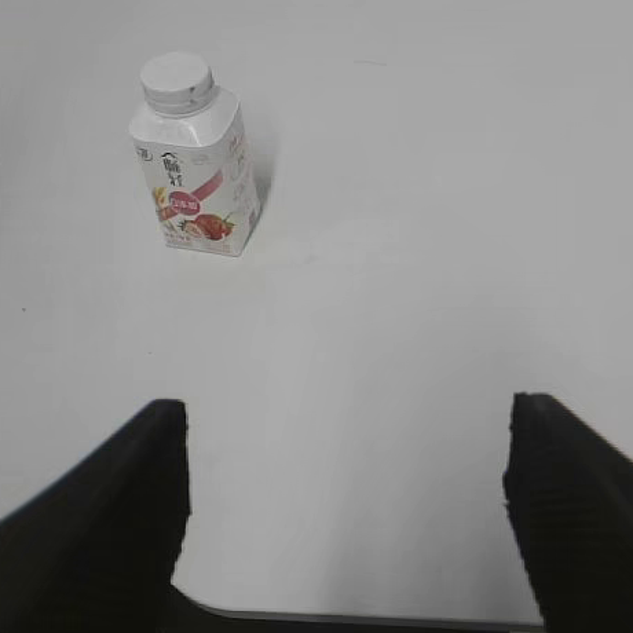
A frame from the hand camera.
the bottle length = 13.1 centimeters.
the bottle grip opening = 6.4 centimeters.
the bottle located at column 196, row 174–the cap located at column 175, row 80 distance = 5.4 centimeters.
